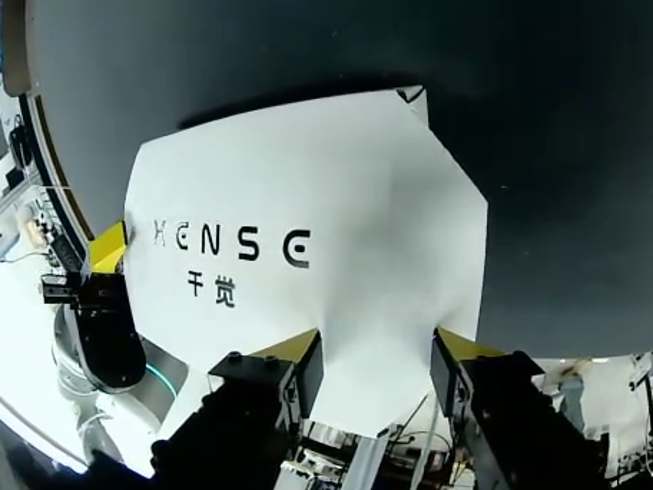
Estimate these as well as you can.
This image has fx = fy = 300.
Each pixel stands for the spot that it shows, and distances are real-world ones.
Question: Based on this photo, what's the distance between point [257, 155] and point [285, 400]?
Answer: roughly 3.9 in

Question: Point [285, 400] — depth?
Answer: roughly 3.0 in

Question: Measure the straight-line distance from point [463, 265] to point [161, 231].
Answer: roughly 6.8 in

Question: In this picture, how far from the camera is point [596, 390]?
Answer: roughly 47.0 in

